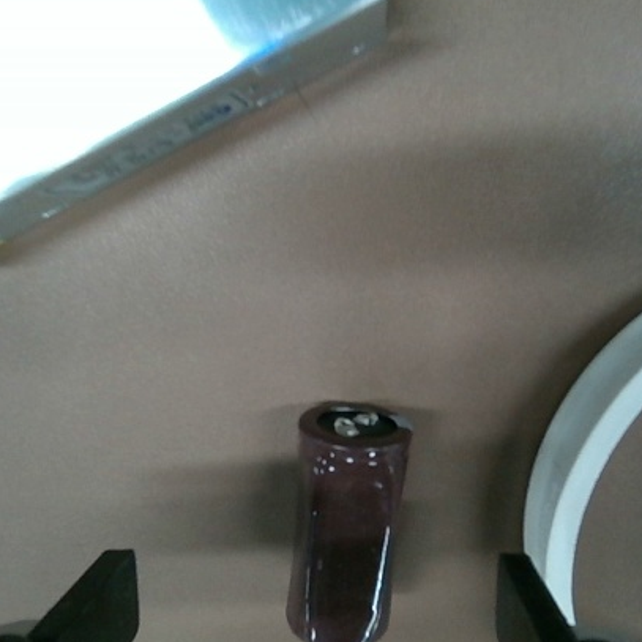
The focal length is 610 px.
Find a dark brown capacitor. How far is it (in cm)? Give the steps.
Pixel: (352, 524)
Opposite edges: (299, 523), (393, 530)
Span in pixels = √((393 - 299)² + (530 - 523)²) = 94 px
Physical span ≈ 2.5 cm
Distance = focal length × physical span / span in pixels = 610 × 2.5 / 94 = 16.2 cm
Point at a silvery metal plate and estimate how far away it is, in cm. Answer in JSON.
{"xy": [82, 97], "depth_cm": 11.8}
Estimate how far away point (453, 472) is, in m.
0.18
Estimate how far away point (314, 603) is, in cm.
16.2
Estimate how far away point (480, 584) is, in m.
0.19
